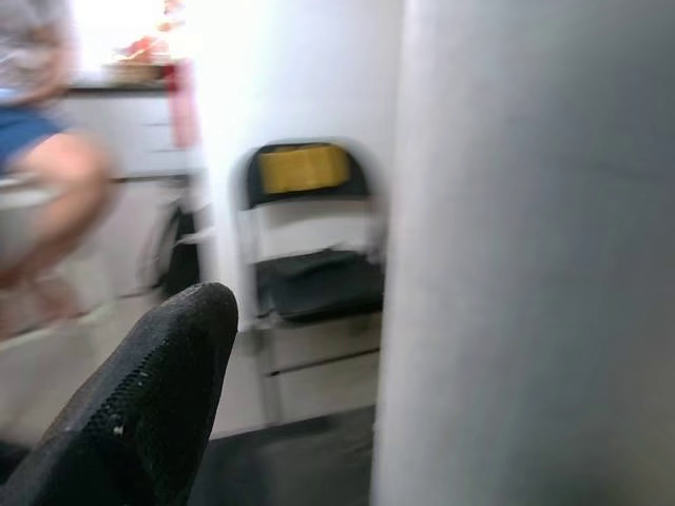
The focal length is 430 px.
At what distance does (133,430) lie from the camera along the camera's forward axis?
61 millimetres

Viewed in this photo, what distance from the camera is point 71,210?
1.015m

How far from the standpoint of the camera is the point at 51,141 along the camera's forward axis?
0.960 metres

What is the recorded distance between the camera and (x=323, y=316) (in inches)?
37.08

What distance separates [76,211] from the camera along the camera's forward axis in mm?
1021

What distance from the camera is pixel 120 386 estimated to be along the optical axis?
64mm

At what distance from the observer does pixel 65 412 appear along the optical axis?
65mm

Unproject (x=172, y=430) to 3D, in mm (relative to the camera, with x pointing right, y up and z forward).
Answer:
(-27, -29, 67)

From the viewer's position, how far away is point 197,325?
8.0 centimetres

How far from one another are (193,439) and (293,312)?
33.46 inches

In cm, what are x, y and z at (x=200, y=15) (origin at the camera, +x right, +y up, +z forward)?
(-26.5, 44.9, 80.7)

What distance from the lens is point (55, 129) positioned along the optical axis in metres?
0.972

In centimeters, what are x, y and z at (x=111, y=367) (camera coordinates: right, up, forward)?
(-3.7, -1.9, 6.9)

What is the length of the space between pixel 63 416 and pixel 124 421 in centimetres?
1.2
